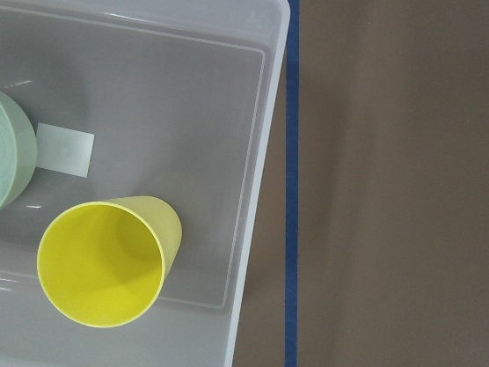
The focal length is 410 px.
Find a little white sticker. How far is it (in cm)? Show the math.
Position in the image: (63, 149)
Edges: (37, 144), (90, 156)
Size in the image = √((90 − 37)² + (156 − 144)²) = 54 px
Physical size ≈ 4.3 cm
Depth = focal length × physical size ÷ size in the image = 410 × 4.3 ÷ 54 = 32.6 cm
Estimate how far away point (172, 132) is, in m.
0.320
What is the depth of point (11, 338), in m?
0.283
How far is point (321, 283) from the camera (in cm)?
32.7
